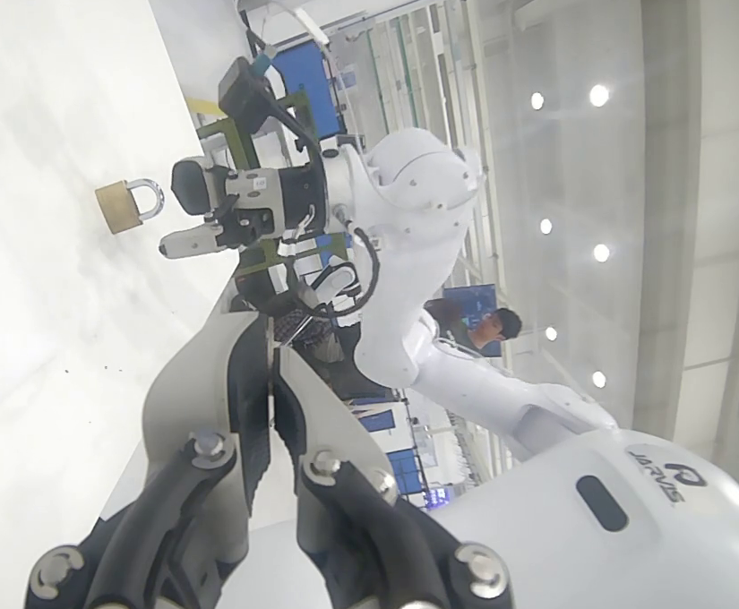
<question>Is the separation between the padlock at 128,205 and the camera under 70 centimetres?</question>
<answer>yes</answer>
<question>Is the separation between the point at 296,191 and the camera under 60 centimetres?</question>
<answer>yes</answer>
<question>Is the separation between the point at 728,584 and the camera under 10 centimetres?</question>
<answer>no</answer>
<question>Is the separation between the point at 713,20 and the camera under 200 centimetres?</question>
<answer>no</answer>
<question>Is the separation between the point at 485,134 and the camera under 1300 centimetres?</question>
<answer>yes</answer>
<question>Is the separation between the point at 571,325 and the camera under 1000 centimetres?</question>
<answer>yes</answer>
